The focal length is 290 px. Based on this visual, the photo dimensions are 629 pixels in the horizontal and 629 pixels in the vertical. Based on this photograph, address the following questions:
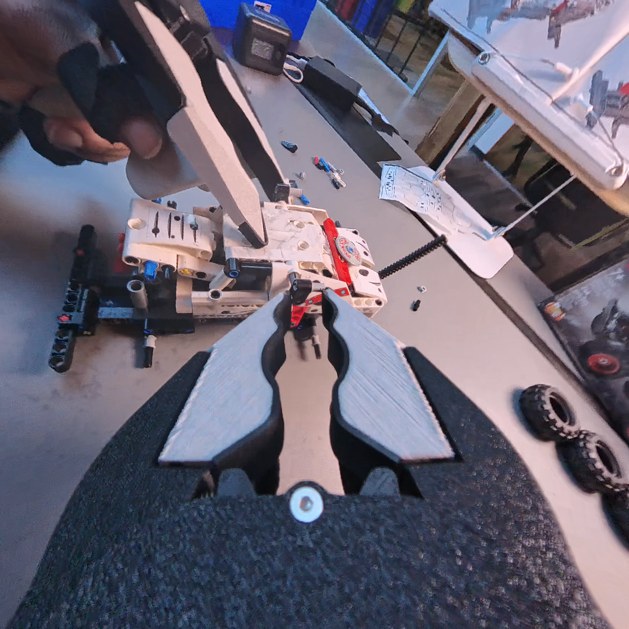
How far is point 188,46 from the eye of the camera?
0.16 metres

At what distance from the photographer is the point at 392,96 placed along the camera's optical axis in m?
3.11

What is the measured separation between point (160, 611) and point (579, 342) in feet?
1.69

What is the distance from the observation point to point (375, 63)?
3.52 meters

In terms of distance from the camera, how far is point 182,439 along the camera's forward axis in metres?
0.07

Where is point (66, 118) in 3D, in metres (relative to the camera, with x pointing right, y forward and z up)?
(-0.132, 0.152, 0.104)

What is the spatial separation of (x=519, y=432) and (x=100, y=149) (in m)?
0.41

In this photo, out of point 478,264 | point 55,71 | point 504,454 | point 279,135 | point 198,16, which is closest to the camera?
point 504,454

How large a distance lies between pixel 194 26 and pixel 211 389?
18.8 cm

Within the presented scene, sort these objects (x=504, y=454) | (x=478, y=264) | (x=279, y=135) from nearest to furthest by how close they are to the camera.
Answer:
(x=504, y=454) → (x=279, y=135) → (x=478, y=264)

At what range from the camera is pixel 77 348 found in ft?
0.55

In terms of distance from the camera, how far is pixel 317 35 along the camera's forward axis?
3.13 meters

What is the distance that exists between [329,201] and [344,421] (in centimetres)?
33.3

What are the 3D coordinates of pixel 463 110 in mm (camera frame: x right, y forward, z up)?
(1063, 2116, 1464)

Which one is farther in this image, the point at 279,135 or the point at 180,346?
the point at 279,135

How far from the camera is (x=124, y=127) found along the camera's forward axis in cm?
13.0

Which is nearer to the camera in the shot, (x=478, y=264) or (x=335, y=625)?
(x=335, y=625)

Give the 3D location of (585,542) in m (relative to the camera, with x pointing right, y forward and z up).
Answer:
(0.233, 0.246, -0.197)

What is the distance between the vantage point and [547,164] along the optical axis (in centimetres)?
190.5

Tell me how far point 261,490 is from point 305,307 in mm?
114

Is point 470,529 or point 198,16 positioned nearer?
point 470,529

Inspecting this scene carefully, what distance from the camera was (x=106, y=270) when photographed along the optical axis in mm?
197

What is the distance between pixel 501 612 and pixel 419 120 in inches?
150.39
